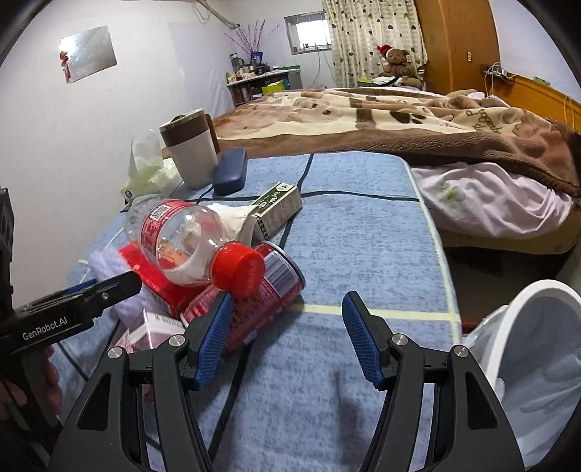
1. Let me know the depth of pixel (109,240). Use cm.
About 32 cm from the camera.
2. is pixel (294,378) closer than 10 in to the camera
Yes
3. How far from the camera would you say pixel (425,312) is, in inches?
Depth: 6 in.
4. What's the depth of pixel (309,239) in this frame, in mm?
224 mm or so.
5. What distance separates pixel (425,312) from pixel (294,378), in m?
0.11 m or so.
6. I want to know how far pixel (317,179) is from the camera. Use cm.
Looks like 30 cm.
